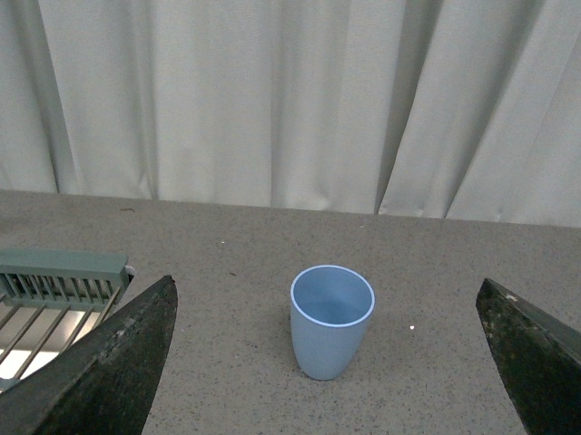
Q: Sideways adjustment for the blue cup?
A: The sideways correction needed to align the end effector with the blue cup is 36 millimeters right.
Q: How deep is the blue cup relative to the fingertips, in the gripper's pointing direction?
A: Measured along the approach axis, the fingertips are short of the blue cup by 222 millimeters.
